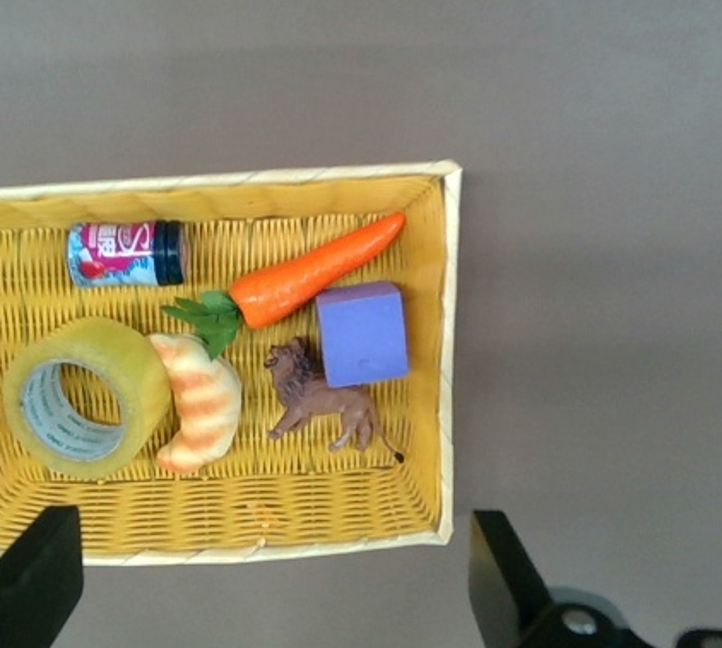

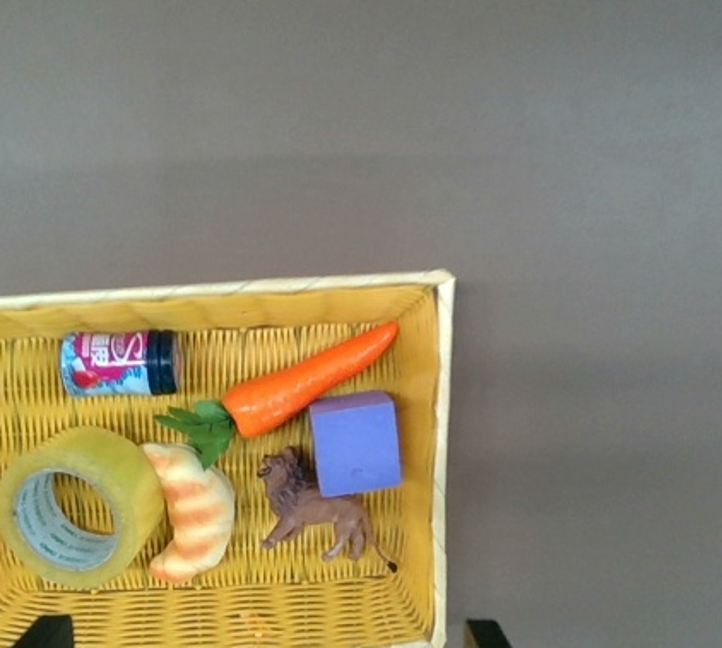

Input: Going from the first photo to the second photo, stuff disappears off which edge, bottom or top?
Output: bottom
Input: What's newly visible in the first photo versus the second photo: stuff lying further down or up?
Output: down
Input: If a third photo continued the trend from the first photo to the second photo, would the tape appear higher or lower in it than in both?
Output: lower
